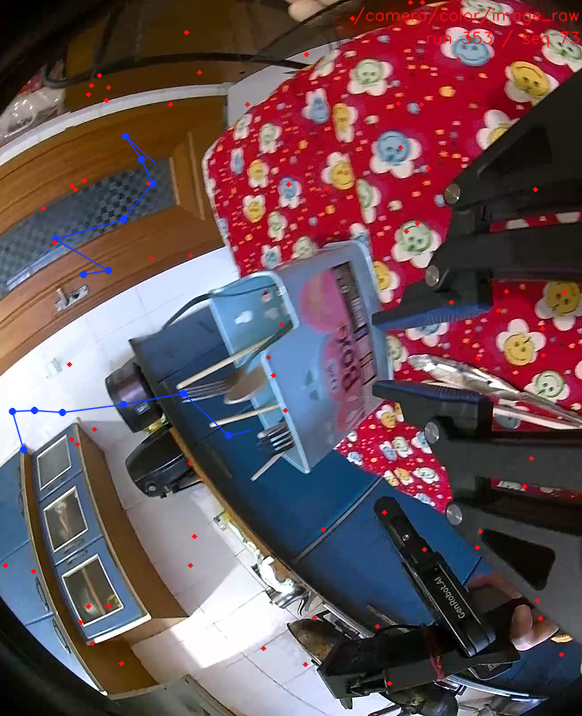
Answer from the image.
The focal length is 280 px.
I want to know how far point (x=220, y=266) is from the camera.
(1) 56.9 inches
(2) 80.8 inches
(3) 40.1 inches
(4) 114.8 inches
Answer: 1
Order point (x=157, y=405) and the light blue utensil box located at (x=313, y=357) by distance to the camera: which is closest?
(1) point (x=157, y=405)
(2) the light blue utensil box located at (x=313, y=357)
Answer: 2
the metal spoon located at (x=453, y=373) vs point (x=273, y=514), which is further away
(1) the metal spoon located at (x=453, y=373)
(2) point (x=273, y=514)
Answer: 2
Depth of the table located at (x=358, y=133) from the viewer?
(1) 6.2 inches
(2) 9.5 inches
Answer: 1
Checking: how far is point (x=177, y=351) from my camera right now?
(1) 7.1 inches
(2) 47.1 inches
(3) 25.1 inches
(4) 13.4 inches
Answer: 2
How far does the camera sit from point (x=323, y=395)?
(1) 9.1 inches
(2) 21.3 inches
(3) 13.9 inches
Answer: 1
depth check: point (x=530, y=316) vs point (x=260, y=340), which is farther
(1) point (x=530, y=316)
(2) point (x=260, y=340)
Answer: 2
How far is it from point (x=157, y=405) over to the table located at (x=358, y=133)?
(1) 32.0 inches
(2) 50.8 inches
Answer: 2
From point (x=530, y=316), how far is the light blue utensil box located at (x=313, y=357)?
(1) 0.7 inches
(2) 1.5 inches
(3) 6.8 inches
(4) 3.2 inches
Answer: 3
